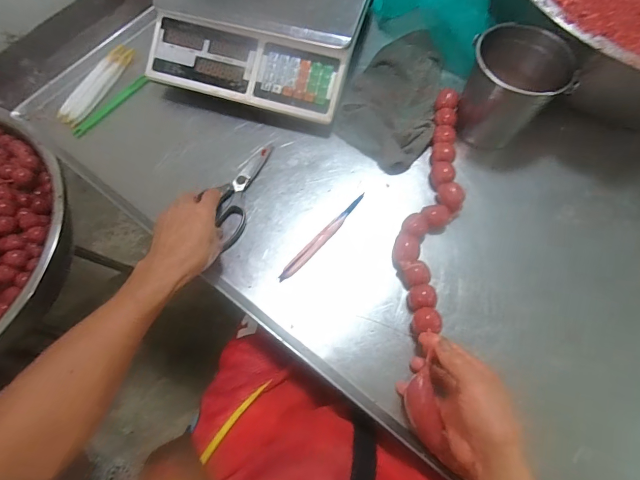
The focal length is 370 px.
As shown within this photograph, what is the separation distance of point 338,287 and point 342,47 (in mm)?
361

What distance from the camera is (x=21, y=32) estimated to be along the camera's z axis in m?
1.489

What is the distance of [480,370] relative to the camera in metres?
0.379

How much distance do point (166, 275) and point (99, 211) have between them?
41.76 inches

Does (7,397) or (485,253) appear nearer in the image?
(7,397)

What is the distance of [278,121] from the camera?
61.3 cm

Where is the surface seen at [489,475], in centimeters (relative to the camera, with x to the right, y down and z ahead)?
(15.3, 21.3, 33.1)

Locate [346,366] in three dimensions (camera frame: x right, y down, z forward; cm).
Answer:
(3.5, 16.5, 47.5)

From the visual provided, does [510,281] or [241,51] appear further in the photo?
[241,51]

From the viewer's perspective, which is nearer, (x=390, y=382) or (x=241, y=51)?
(x=390, y=382)

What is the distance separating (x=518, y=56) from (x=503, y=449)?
0.517 m

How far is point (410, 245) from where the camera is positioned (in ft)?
1.660

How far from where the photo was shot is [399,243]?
0.511 m

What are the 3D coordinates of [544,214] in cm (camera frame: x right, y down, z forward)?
(33.1, -3.7, 53.9)

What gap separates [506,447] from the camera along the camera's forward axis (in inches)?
12.86

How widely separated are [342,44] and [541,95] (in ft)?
0.956

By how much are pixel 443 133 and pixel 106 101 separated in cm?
55.6

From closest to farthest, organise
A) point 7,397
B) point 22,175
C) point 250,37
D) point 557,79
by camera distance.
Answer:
point 7,397 < point 557,79 < point 250,37 < point 22,175

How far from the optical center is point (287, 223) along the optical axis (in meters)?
0.551

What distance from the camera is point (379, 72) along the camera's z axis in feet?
1.959

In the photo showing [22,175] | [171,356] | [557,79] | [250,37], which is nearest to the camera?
[557,79]

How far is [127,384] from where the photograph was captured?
3.592ft

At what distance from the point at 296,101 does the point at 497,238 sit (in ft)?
1.214
